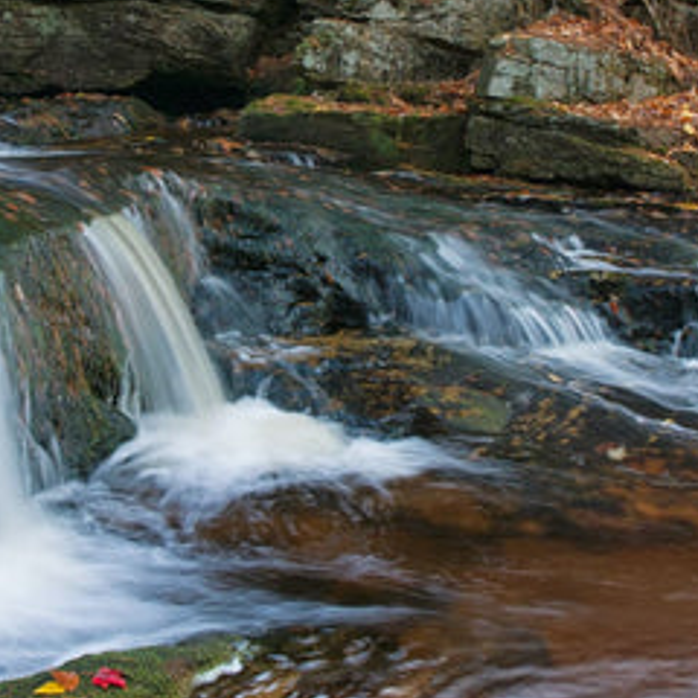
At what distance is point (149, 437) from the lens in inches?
258

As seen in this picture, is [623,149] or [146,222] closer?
[146,222]

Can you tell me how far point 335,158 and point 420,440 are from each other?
5.30 metres

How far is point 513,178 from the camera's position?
11.1 m

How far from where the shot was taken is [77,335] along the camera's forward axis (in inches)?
258

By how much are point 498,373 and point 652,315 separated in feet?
6.84

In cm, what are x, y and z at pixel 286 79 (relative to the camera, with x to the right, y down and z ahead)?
(-74, -306, 1218)

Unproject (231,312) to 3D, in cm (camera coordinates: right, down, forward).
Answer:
(-89, -27, 791)

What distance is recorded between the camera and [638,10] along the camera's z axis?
12.4 m

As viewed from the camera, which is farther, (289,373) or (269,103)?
(269,103)

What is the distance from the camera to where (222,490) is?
585 cm

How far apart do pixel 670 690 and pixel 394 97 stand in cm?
883

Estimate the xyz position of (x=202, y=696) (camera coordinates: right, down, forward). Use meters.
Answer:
(-0.52, 1.21, 3.74)

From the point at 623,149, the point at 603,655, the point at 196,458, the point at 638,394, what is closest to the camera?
the point at 603,655

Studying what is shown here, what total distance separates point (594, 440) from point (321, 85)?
659cm

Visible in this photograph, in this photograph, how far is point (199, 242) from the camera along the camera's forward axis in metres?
8.12

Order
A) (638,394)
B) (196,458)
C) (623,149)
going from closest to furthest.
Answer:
1. (196,458)
2. (638,394)
3. (623,149)

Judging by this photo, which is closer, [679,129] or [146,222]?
[146,222]

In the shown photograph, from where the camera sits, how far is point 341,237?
858cm

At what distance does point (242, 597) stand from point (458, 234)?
16.8 feet

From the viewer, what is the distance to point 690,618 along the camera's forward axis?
4523 millimetres

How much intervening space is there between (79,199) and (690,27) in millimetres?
7772

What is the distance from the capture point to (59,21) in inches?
450
